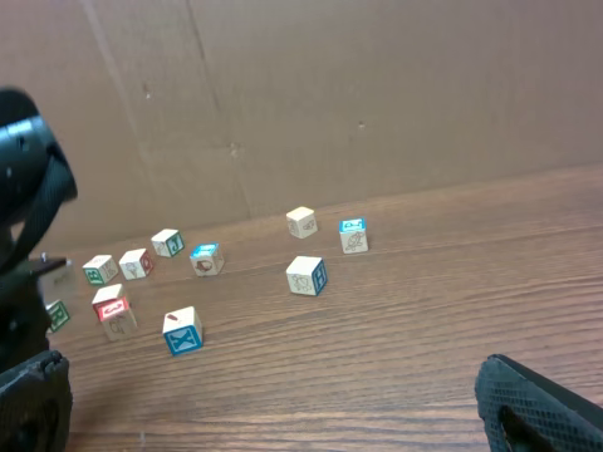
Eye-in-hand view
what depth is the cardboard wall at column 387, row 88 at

Roughly 21.7 in.

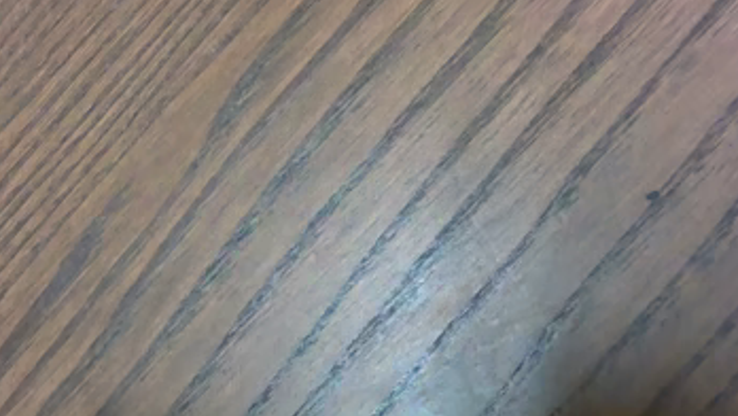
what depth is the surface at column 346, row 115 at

Roughly 4.9 in.

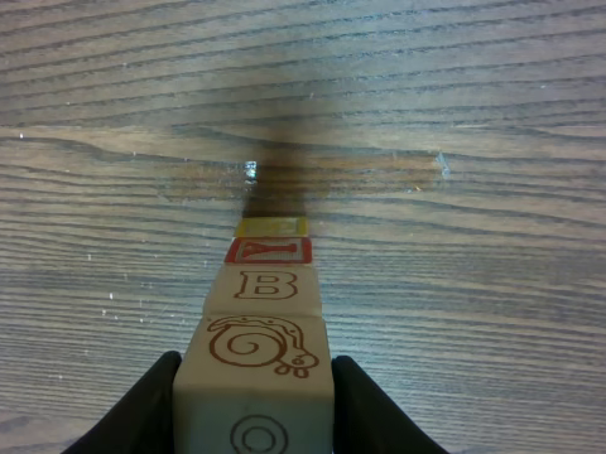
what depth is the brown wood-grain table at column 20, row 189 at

Roughly 7.4 in.

